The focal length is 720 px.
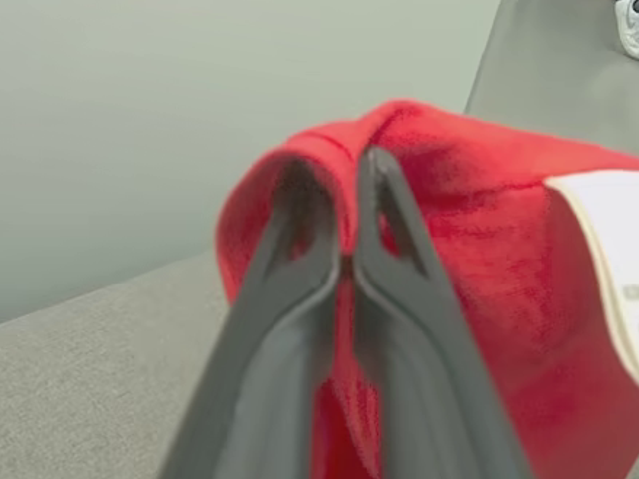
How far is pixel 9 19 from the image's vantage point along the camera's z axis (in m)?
0.669

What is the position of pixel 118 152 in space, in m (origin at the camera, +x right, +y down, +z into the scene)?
(-0.245, -0.108, 0.856)

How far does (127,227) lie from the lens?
939mm

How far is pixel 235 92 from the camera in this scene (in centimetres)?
93.3

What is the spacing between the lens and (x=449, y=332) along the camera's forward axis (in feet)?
0.242

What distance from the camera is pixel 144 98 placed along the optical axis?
0.838 m

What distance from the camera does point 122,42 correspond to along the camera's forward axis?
771 mm

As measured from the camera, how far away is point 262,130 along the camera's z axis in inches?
39.49

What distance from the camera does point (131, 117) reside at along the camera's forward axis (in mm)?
839

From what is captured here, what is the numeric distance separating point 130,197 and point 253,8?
291 millimetres

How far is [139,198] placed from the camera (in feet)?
3.030

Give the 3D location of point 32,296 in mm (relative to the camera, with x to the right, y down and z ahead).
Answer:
(-354, 68, 890)

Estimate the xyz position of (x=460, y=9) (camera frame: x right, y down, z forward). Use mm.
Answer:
(246, -399, 1181)
